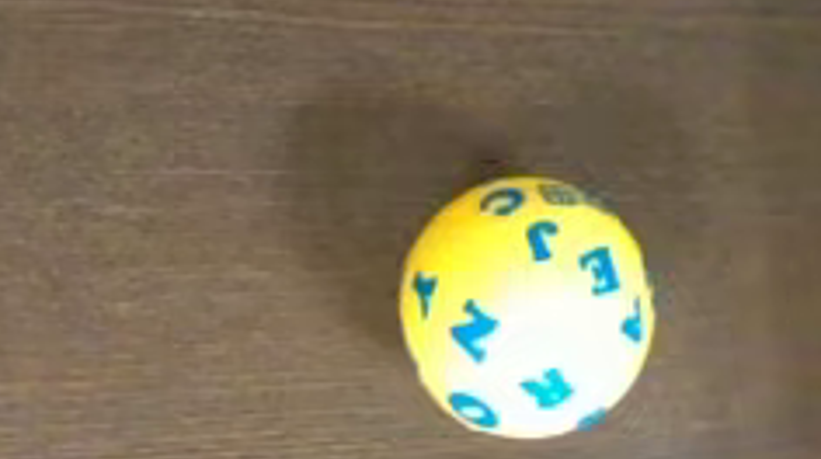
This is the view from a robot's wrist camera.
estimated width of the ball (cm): 6
